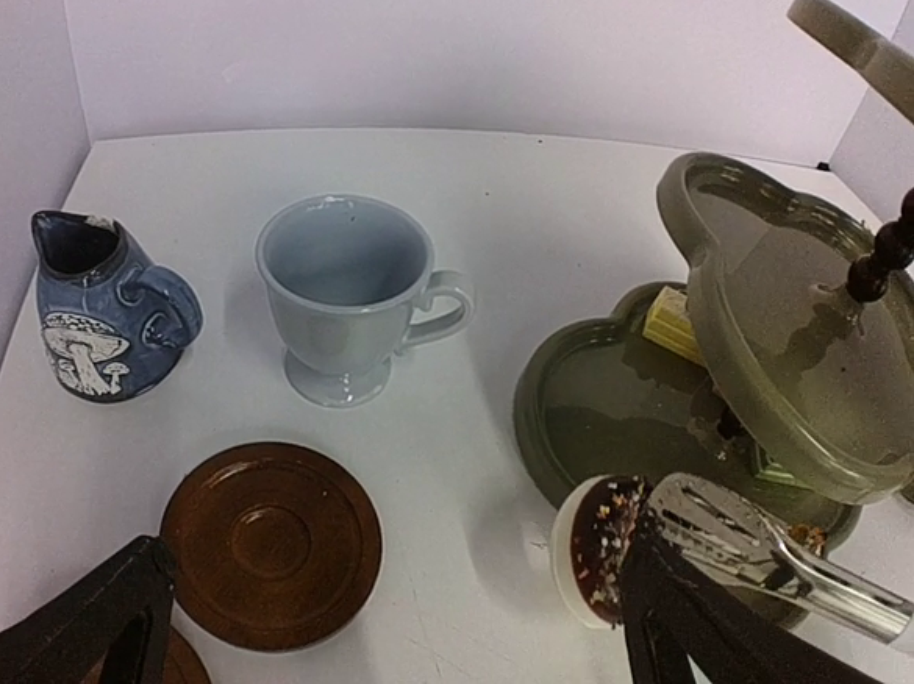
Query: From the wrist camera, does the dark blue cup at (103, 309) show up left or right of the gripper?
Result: left
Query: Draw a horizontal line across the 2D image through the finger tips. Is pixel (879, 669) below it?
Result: yes
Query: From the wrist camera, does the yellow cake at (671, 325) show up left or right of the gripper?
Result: right
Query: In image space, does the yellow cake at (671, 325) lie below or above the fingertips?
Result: above
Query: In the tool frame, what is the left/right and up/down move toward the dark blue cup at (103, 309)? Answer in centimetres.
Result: 15.6 left, then 2.4 down
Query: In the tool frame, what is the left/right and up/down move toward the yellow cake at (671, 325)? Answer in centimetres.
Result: 19.0 right, then 7.5 down
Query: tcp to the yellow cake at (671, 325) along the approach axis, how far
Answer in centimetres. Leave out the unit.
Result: 24.2
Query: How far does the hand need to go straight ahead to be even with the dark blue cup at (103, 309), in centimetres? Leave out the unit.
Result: 16.1
